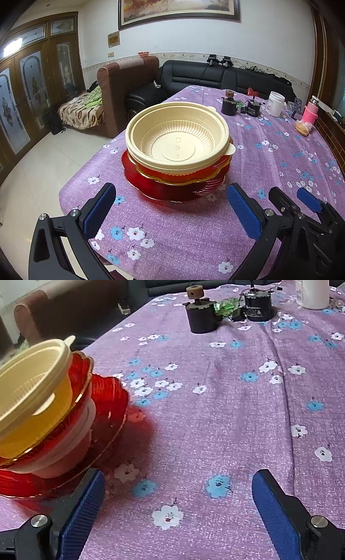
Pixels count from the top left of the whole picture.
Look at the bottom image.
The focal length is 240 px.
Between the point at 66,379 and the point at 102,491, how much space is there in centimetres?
11.0

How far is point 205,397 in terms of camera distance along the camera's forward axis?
0.983ft

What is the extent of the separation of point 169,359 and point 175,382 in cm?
7.2

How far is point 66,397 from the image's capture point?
177 millimetres

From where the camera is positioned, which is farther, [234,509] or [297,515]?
[234,509]

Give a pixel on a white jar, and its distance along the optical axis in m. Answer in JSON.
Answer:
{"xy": [312, 284], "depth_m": 0.401}

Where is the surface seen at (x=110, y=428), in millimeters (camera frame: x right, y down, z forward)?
(-61, 8, 236)

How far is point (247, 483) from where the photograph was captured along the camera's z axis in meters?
0.20

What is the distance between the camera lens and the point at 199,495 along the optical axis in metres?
0.20

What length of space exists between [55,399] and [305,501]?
0.21 metres

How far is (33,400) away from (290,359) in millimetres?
327

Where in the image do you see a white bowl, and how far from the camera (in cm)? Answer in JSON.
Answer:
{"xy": [71, 446], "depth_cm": 21.1}

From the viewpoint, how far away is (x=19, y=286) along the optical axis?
2.11 m

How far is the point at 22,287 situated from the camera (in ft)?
6.90

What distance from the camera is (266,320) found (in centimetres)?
43.6

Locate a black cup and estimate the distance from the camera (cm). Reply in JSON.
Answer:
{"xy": [201, 318], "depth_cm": 43.3}

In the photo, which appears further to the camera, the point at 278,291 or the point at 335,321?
the point at 278,291

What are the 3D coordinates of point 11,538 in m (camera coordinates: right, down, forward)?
(-0.058, 0.043, 0.066)

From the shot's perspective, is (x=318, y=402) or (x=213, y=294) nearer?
(x=318, y=402)

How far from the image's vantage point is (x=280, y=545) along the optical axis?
77mm
